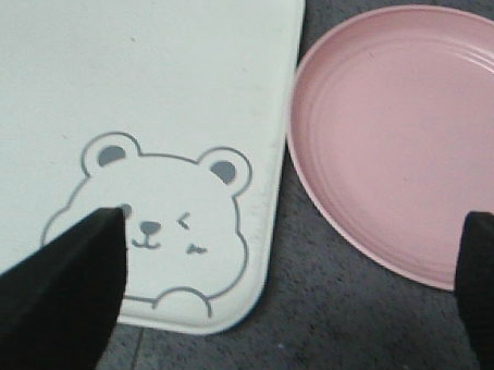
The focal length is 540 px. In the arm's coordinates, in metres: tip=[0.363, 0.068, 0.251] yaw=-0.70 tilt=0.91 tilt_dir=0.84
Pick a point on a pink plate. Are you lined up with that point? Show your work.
Pink plate: at (431, 115)
Spot straight below the gripper: (271, 359)
Gap right in the image ≈ 0.104 m
Gap up in the image ≈ 0.153 m
Image right, in the arm's axes = (cos(yaw), sin(yaw)) = (cos(-0.70), sin(-0.70)) = (0.765, -0.644)
Image up, in the arm's axes = (-sin(yaw), cos(yaw)) = (0.644, 0.765)
Move = gap right · image right + gap up · image up = 0.104 · (0.765, -0.644) + 0.153 · (0.644, 0.765) = (0.178, 0.050) m
Goal = tip + move = (0.363, 0.068) + (0.178, 0.050) = (0.541, 0.118) m
Distance to move = √(0.178² + 0.050²) = 0.185 m
Lined up (within 0.02 m)? 0.185 ≥ 0.02, so no
